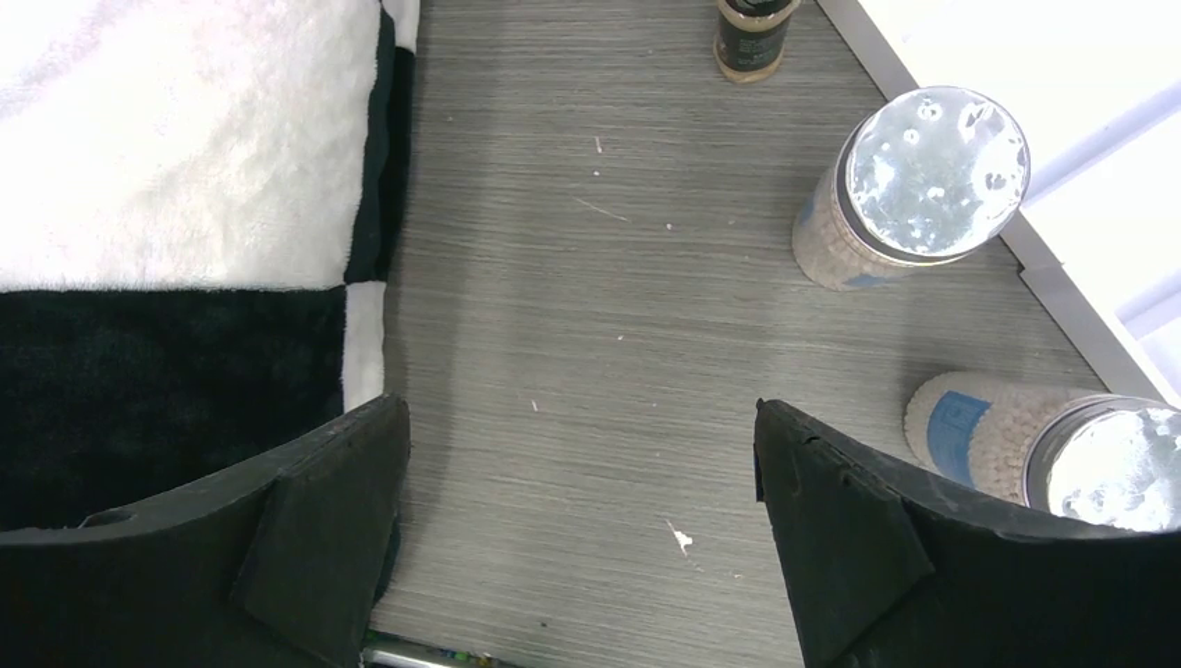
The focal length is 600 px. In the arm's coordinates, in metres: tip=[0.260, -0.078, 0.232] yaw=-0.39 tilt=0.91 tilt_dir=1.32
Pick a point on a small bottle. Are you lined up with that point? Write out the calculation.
Small bottle: at (1068, 451)
Going straight down, the gripper lands at: (650, 377)
Gap right in the image ≈ 0.144 m
Gap up in the image ≈ -0.017 m
Image right, in the arm's axes = (cos(yaw), sin(yaw)) = (cos(-0.39), sin(-0.39)) = (0.925, -0.380)
Image up, in the arm's axes = (-sin(yaw), cos(yaw)) = (0.380, 0.925)
Move = gap right × image right + gap up × image up = 0.144 × (0.925, -0.380) + (-0.017) × (0.380, 0.925) = (0.127, -0.070) m
Goal = tip + move = (0.260, -0.078) + (0.127, -0.070) = (0.387, -0.148) m
Distance to move = √(0.127² + (-0.070)²) = 0.145 m
Lined up (within 0.02 m)? 0.145 ≥ 0.02, so no
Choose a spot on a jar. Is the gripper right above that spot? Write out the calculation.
Jar: at (921, 191)
Going straight down, the gripper lands at: (650, 377)
Gap right in the image ≈ 0.102 m
Gap up in the image ≈ 0.067 m
Image right, in the arm's axes = (cos(yaw), sin(yaw)) = (cos(-0.39), sin(-0.39)) = (0.925, -0.380)
Image up, in the arm's axes = (-sin(yaw), cos(yaw)) = (0.380, 0.925)
Move = gap right × image right + gap up × image up = 0.102 × (0.925, -0.380) + 0.067 × (0.380, 0.925) = (0.120, 0.023) m
Goal = tip + move = (0.260, -0.078) + (0.120, 0.023) = (0.380, -0.055) m
Distance to move = √(0.120² + 0.023²) = 0.122 m
Lined up (within 0.02 m)? 0.122 ≥ 0.02, so no
